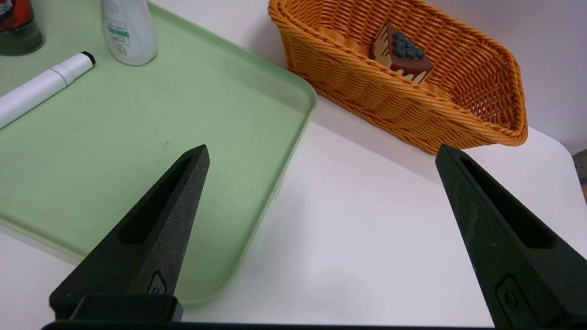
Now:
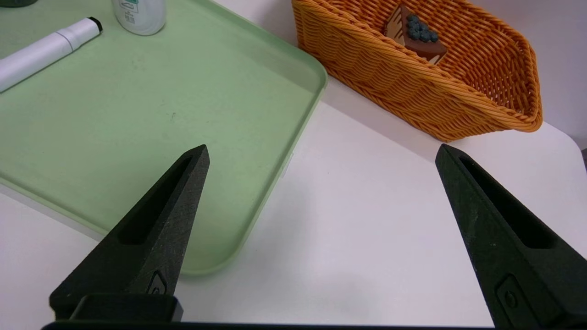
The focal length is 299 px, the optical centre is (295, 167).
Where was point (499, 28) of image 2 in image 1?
[483, 42]
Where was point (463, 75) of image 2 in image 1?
[451, 87]
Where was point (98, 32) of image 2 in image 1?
[91, 65]
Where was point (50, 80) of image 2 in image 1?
[45, 116]
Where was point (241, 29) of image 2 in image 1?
[232, 54]
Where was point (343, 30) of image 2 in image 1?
[328, 54]
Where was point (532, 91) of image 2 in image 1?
[517, 105]
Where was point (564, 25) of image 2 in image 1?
[546, 38]
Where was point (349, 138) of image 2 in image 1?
[340, 157]
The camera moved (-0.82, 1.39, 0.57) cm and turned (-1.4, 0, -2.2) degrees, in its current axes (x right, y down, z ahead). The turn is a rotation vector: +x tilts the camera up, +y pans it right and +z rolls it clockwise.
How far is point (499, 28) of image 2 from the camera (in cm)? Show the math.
Match in image 1: (483, 42)
Lens distortion: small
With the camera's turn undone = (483, 42) rotated by (1.4, 0, 2.2) degrees = (490, 41)
Shift in y = 41 - 28 = 13 px
Pixels from centre = 41 - 167 = -126 px
Depth = (focal length × move down - pixels from centre × move ahead) / shift = (299 × 1.39 - (-126) × 0.57) / 13 = (415.61 - (-71.82)) / 13 = 487.43 / 13 = 37.5 cm
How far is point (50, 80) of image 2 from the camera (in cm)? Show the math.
Match in image 1: (45, 116)
Lens distortion: small
With the camera's turn undone = (45, 116) rotated by (1.4, 0, 2.2) degrees = (46, 99)
Shift in y = 99 - 80 = 19 px
Pixels from centre = 99 - 167 = -68 px
Depth = (focal length × move down - pixels from centre × move ahead) / shift = (299 × 1.39 - (-68) × 0.57) / 19 = (415.61 - (-38.76)) / 19 = 454.37 / 19 = 23.9 cm
